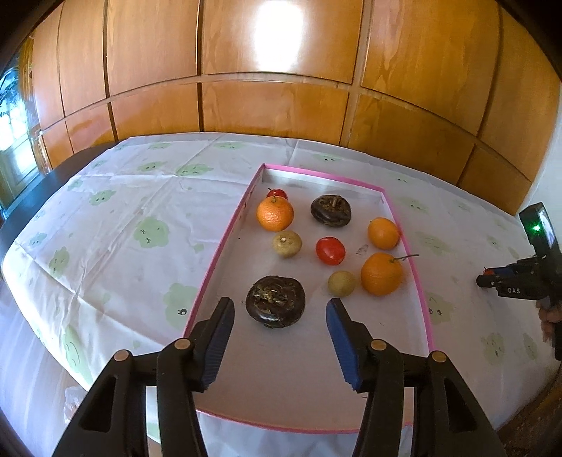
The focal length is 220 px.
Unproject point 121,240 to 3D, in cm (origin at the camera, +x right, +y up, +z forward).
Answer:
(-19.8, 0.6, 21.9)

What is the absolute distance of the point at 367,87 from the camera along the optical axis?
36.6 cm

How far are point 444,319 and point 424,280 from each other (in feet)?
0.186

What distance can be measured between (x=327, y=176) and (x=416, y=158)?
0.360 m

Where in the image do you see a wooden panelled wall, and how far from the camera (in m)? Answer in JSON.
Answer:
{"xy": [281, 70], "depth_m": 0.374}

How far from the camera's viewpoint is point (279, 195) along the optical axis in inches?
9.97

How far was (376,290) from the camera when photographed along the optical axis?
0.591 feet

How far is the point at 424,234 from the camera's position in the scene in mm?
279

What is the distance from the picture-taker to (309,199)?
29.3 cm

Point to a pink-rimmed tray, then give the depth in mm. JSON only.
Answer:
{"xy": [410, 268], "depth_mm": 191}

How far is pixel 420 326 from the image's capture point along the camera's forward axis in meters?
0.151

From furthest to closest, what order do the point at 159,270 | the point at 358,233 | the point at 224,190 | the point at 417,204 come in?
the point at 417,204 > the point at 224,190 > the point at 358,233 > the point at 159,270

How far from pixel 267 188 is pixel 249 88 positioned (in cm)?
32.4

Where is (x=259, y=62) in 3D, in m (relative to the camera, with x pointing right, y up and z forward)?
(-0.044, 0.421, 0.363)

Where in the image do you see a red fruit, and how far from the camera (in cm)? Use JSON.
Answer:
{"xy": [330, 250], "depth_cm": 20.0}

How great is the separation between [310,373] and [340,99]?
0.523 meters

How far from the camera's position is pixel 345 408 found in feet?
0.394

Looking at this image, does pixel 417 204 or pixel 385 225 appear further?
pixel 417 204

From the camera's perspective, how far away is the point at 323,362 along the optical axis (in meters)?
0.146

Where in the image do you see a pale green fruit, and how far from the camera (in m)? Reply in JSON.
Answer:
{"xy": [341, 283], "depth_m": 0.178}

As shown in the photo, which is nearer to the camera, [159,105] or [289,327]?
[289,327]
